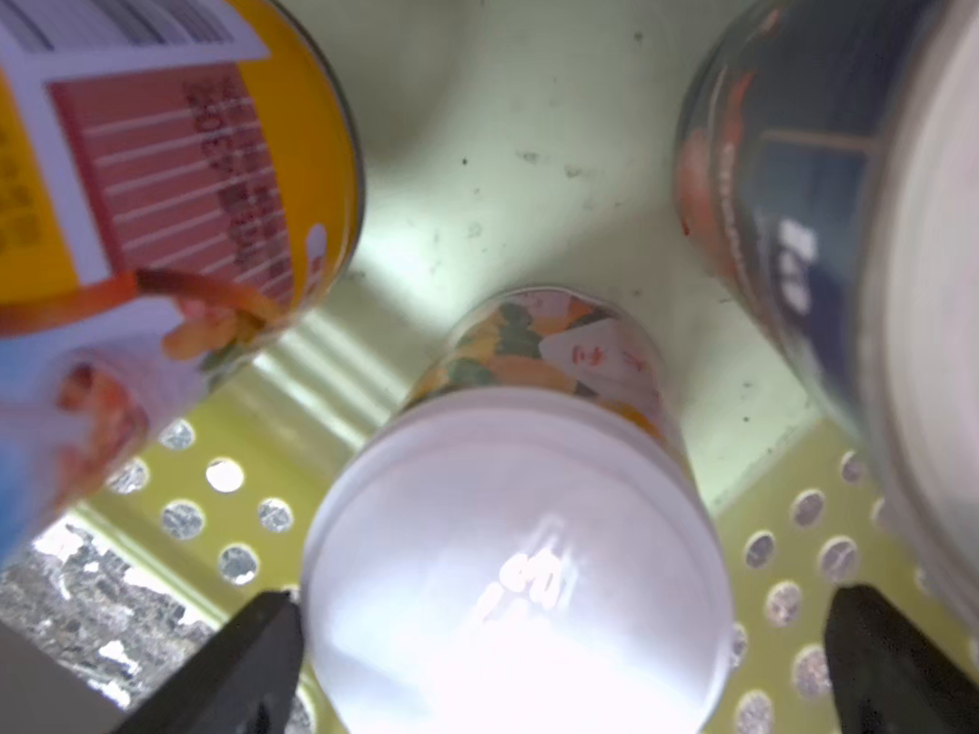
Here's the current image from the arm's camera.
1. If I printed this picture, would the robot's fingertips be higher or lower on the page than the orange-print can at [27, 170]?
Lower.
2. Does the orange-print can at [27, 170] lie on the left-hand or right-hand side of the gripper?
Left.
